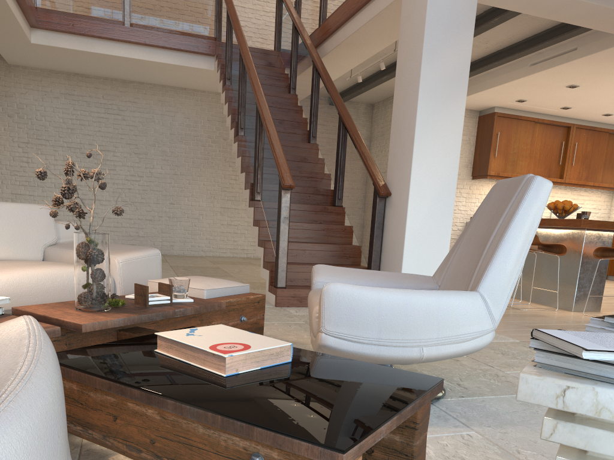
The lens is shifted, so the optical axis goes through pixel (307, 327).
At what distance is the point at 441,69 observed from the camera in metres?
4.21

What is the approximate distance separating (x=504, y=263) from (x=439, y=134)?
8.58ft

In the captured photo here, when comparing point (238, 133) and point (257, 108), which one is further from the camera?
point (238, 133)

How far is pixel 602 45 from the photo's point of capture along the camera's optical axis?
5.84 metres

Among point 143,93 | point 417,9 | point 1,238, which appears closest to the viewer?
point 1,238

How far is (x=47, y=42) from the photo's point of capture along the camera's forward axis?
7054mm

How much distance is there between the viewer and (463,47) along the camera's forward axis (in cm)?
423

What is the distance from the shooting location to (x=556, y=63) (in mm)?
6471

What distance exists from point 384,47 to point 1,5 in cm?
432

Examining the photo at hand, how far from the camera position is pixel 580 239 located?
5263mm

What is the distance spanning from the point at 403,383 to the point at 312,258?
3.80 meters

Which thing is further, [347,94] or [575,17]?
[347,94]

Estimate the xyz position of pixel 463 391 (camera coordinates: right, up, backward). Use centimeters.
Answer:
(74, -31, -249)

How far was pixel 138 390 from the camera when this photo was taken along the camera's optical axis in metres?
1.23

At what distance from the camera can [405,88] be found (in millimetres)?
4390

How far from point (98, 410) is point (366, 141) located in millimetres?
9783

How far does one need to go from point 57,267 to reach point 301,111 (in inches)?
200

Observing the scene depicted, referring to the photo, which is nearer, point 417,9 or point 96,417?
point 96,417

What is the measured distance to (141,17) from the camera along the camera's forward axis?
732 centimetres

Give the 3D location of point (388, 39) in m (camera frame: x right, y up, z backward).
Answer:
(0.95, 3.33, -6.05)

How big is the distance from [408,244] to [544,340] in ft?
11.7

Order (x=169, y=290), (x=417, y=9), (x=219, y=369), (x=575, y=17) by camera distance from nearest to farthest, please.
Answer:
(x=219, y=369)
(x=169, y=290)
(x=417, y=9)
(x=575, y=17)

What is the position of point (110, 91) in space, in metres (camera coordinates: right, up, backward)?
(-3.26, 3.90, -8.64)
